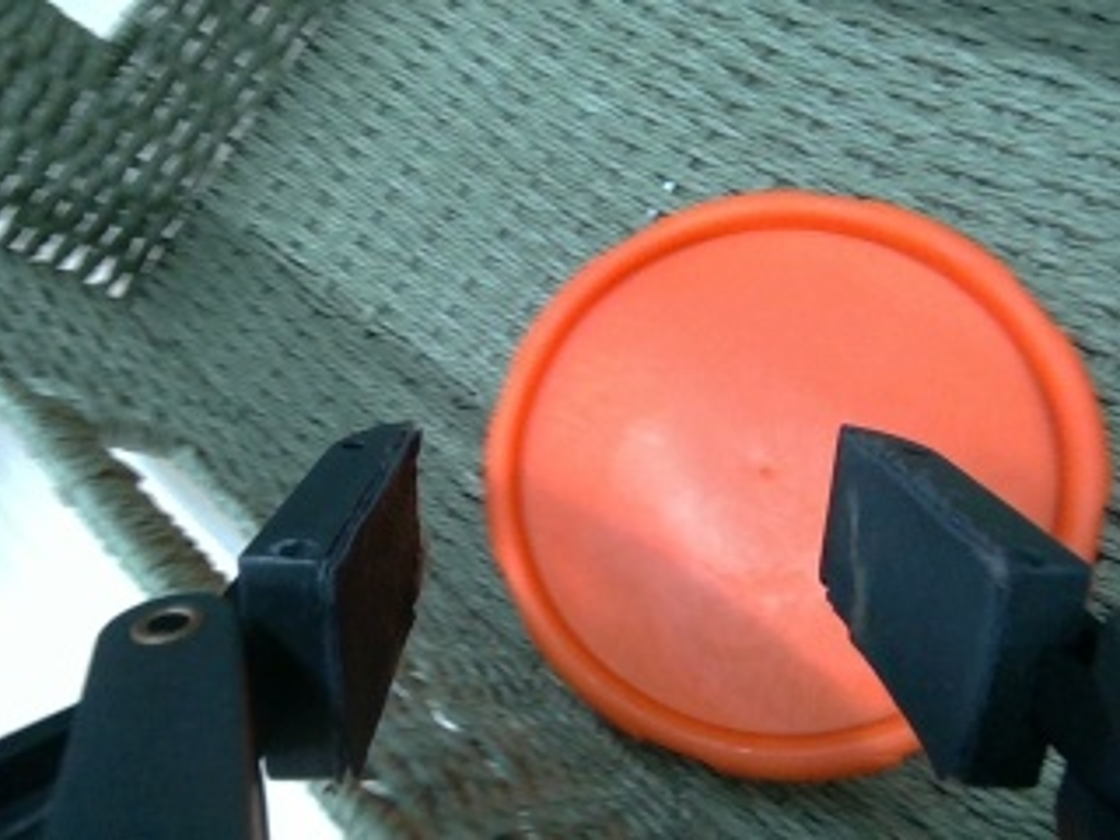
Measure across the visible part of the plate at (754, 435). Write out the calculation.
Actual size ≈ 14.6 cm
Opposite edges: (581, 691), (982, 251)
Size in the image = √((982 − 581)² + (691 − 251)²) = 595 px
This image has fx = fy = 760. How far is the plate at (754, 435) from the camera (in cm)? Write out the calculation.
Distance from the camera = focal length × actual size ÷ size in the image = 760 × 14.6 ÷ 595 = 18.6 cm
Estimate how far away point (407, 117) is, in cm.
29.6
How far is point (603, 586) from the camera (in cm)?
20.3
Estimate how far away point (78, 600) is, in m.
0.310
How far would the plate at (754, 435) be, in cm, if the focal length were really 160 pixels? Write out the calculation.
Distance from the camera = focal length × actual size ÷ size in the image = 160 × 14.6 ÷ 595 = 3.9 cm
